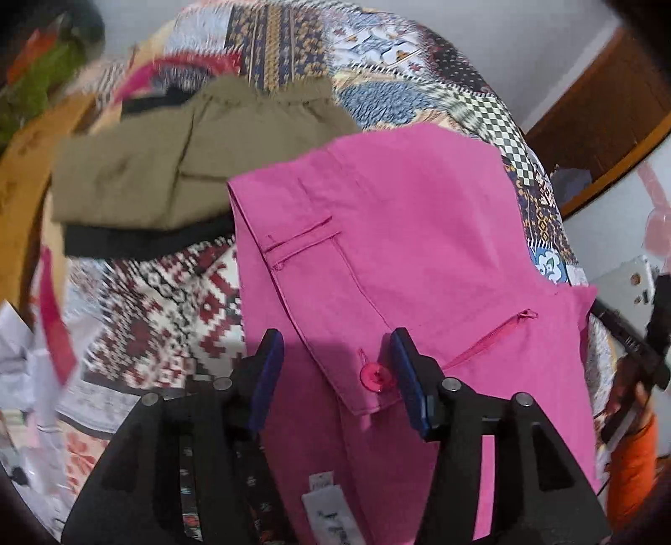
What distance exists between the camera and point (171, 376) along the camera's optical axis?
0.14 meters

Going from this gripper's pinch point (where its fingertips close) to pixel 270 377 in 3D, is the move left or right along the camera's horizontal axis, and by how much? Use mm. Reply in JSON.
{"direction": "left", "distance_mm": 25}

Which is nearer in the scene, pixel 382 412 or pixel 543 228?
pixel 382 412

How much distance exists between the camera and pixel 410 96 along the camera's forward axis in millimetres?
252

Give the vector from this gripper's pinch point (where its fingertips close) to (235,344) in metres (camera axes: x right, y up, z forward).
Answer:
(-0.058, -0.008, 0.005)

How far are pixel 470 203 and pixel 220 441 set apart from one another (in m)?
0.20

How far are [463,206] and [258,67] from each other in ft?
1.25

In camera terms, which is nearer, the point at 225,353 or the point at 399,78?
the point at 225,353

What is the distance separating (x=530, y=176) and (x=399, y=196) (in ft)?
1.21

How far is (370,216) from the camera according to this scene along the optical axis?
163mm

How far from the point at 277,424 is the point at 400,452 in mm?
56

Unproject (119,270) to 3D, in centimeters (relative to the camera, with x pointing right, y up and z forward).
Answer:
(-19.5, 0.0, 17.0)

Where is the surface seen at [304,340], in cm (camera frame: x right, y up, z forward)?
(-1.6, -3.4, 11.9)

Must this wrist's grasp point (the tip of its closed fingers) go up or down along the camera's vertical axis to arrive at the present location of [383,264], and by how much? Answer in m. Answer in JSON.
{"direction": "up", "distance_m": 0.038}

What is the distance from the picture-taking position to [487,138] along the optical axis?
0.882 feet

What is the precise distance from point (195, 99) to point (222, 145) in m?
0.10

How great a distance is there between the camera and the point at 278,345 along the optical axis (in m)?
0.11

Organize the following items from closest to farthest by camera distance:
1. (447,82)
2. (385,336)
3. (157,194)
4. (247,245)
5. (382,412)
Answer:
(382,412)
(385,336)
(247,245)
(157,194)
(447,82)

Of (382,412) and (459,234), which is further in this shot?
(459,234)

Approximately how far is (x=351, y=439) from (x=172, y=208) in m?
0.21

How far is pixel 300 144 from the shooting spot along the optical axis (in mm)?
212

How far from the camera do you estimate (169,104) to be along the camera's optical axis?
0.22 metres

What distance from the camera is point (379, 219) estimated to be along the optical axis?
16.3 cm

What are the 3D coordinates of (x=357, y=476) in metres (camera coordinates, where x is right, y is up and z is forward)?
(0.009, -0.093, 0.088)

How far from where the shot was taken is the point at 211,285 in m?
0.15

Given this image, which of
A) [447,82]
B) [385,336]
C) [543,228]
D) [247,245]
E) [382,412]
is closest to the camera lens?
[382,412]

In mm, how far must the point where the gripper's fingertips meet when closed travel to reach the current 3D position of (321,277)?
33
